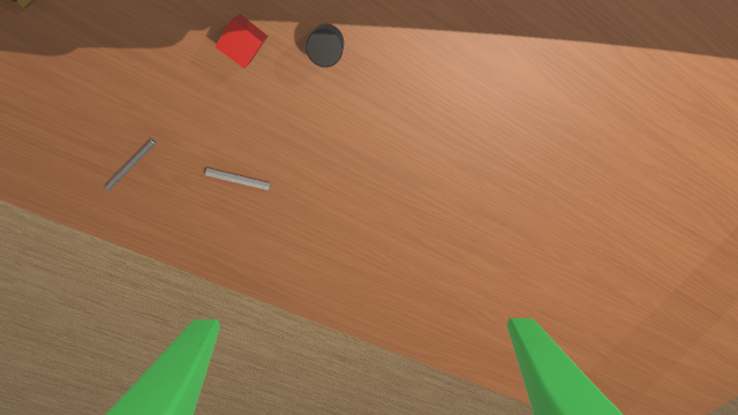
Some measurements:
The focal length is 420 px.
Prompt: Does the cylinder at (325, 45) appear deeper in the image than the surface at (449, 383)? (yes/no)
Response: No

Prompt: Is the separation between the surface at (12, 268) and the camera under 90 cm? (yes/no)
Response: No

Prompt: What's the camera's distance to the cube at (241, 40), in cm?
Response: 34.4 cm

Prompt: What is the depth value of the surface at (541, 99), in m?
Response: 0.402 m

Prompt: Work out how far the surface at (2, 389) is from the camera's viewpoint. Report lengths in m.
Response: 1.853 m

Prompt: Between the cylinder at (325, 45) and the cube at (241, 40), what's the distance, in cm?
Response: 6.9 cm

